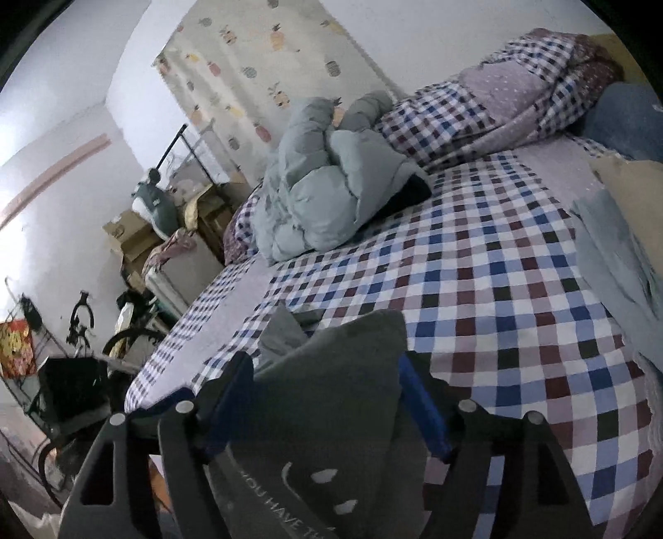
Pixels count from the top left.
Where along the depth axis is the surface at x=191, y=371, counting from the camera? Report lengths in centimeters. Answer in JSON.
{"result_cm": 50.0}
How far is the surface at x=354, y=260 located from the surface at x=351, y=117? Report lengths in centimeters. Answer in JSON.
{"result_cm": 47.8}
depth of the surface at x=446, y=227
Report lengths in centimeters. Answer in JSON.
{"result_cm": 42.1}
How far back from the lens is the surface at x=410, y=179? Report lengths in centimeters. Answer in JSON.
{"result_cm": 51.8}
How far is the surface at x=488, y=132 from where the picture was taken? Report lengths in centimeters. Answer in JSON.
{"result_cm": 49.9}
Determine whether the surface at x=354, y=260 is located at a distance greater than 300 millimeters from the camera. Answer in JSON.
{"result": true}
